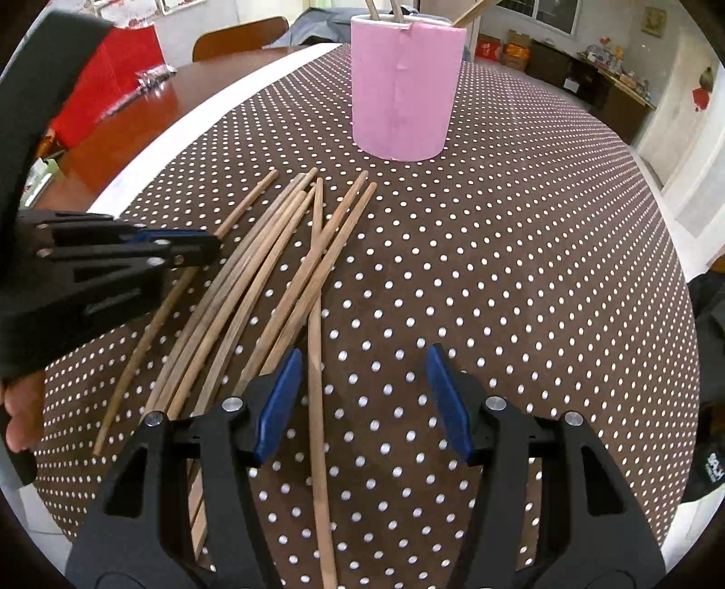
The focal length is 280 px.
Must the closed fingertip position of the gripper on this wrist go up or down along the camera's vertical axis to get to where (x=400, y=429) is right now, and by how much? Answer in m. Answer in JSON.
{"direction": "down", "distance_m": 0.030}

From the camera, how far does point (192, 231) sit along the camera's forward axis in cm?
14.0

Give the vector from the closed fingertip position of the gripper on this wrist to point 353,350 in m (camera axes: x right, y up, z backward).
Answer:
(-0.006, 0.003, -0.003)

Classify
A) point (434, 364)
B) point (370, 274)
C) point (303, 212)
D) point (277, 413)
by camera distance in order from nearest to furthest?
point (277, 413)
point (434, 364)
point (370, 274)
point (303, 212)

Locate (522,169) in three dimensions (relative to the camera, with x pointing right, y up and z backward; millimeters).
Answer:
(147, 103, -214)

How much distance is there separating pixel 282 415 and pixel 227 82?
0.501m

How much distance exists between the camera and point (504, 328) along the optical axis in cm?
13.7

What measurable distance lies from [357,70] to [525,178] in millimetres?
166

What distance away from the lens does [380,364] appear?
0.129 meters

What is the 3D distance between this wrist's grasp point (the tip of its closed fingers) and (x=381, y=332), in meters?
0.015

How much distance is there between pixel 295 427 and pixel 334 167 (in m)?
0.177

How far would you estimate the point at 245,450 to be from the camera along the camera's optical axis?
60mm

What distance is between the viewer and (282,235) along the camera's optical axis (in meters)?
0.163

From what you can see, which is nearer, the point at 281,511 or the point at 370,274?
the point at 281,511

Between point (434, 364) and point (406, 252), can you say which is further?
point (406, 252)

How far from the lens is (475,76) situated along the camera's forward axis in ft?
1.130

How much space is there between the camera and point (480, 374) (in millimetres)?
125

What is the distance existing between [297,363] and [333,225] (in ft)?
0.292

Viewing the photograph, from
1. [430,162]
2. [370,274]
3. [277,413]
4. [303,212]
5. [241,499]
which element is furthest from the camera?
[430,162]

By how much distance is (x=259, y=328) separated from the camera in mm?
138

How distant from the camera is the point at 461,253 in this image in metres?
0.162

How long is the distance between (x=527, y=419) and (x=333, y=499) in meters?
0.086

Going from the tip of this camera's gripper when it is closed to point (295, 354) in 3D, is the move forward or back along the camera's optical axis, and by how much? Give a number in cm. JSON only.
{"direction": "back", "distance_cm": 2.1}

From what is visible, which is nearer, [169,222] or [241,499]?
[241,499]

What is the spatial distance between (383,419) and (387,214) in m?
0.122

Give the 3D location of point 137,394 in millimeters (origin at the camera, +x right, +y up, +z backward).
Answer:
(-132, -67, -113)

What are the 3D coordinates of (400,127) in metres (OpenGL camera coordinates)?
(0.026, 0.110, -0.180)
